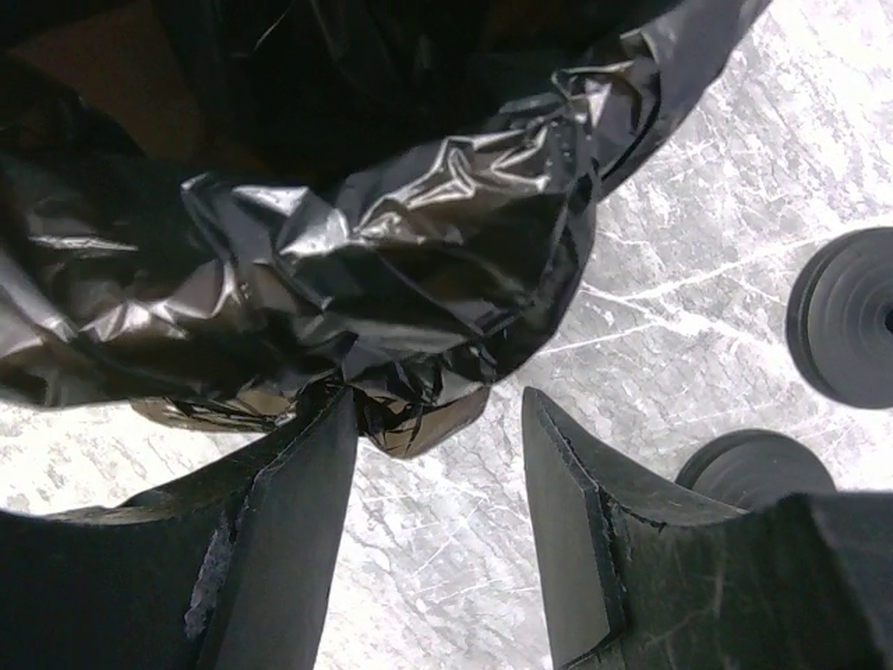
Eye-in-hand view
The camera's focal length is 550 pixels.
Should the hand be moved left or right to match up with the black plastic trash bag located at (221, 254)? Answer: left
